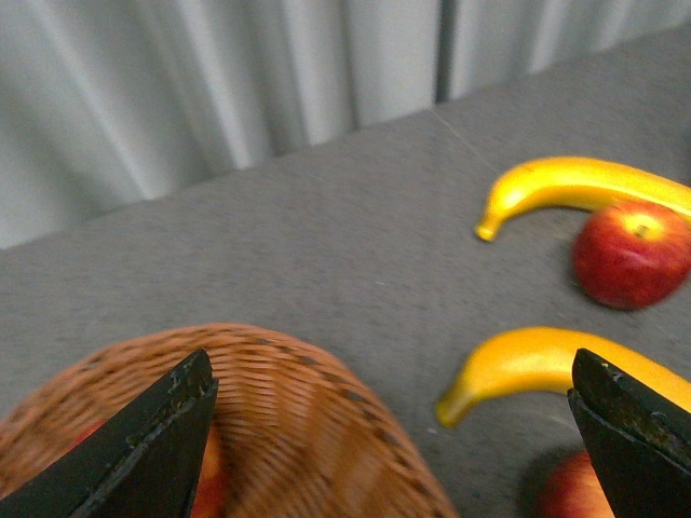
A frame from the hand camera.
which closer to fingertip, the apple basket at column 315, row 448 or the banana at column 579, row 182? apple basket
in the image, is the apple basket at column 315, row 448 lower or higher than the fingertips lower
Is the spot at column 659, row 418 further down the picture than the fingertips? yes
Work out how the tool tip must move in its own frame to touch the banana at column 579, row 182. right: 7.1 inches, down: 1.8 inches and forward: 10.1 inches
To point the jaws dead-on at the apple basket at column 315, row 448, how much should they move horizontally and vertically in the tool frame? left: 1.0 inches and down: 5.4 inches
